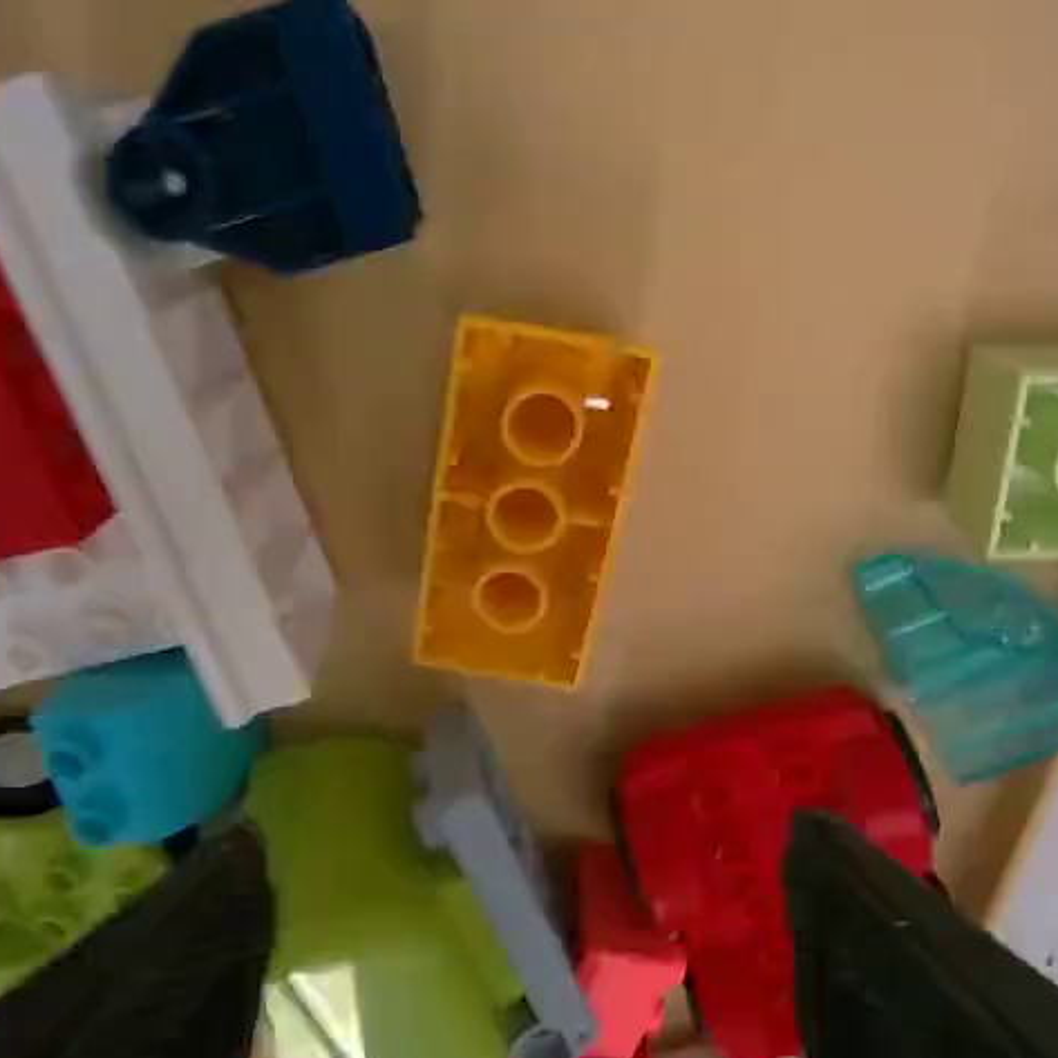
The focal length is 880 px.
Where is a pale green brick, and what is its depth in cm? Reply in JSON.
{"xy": [1012, 446], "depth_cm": 14.0}
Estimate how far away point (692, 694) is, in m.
0.192
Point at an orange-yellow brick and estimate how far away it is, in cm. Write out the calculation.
Location: (529, 504)
Opposite edges: (433, 487), (620, 518)
Apparent size = sqrt((620 - 433)**2 + (518 - 487)**2) = 190 px
Physical size ~ 3.2 cm
Distance = focal length * physical size / apparent size = 880 * 3.2 / 190 = 14.8 cm
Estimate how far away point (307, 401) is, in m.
0.168
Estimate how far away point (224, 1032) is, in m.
0.081
